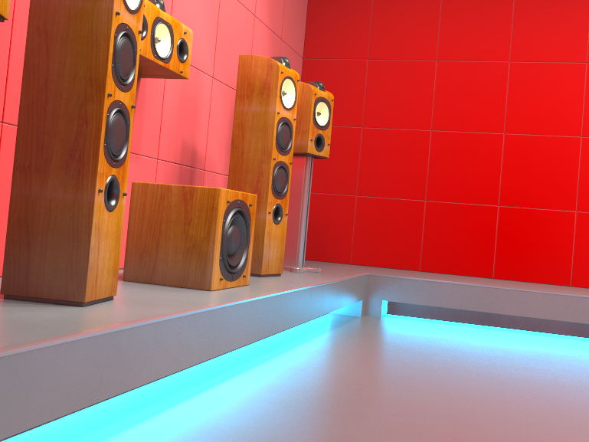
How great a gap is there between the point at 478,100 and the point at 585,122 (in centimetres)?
72

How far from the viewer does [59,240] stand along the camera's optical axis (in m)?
1.76

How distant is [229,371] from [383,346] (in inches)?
37.7

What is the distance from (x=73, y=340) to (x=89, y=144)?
60 centimetres

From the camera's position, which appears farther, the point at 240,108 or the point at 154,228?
the point at 240,108

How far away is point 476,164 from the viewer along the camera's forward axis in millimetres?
4656

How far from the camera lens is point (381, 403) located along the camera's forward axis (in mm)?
2018

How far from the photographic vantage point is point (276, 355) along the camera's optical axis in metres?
2.63

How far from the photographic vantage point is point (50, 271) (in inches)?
69.5

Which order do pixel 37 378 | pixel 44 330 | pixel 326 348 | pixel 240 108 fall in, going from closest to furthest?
pixel 37 378, pixel 44 330, pixel 326 348, pixel 240 108

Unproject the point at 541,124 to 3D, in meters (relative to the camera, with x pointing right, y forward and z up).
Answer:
(1.68, 4.53, 0.65)

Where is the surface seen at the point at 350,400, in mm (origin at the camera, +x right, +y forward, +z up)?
(167, 2027, -532)

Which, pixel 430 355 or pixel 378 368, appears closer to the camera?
pixel 378 368

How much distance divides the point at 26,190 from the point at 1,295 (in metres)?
0.30

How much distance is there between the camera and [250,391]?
6.70 ft

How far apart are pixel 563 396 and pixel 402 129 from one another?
282 cm

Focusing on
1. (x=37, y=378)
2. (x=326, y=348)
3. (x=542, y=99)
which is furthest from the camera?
(x=542, y=99)

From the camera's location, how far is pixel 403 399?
2.09 m

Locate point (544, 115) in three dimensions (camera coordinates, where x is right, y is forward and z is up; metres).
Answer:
(1.70, 4.53, 0.72)

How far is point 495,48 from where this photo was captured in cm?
464

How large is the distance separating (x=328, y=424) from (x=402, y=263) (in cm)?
312

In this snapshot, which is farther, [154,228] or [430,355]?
[430,355]

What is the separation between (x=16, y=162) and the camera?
178 cm
